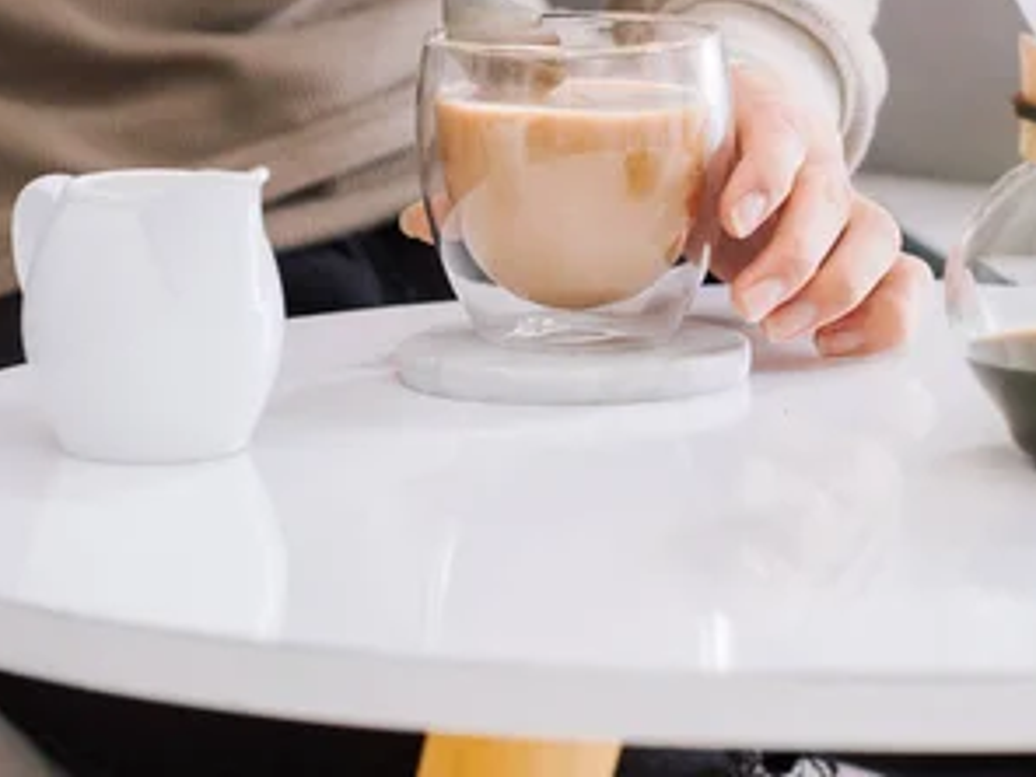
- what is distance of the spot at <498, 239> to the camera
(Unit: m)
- I'd say 1.25 meters.
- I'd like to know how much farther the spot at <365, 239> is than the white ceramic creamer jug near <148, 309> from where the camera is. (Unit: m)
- Close to 0.38 meters.
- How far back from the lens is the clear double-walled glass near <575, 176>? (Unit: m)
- Its depth is about 1.24 meters.
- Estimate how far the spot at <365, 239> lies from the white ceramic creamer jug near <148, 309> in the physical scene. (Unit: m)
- 0.38 meters or so.
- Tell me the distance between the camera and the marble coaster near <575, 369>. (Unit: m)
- Close to 1.25 meters.
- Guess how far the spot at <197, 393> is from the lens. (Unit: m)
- 1.18 meters, roughly.
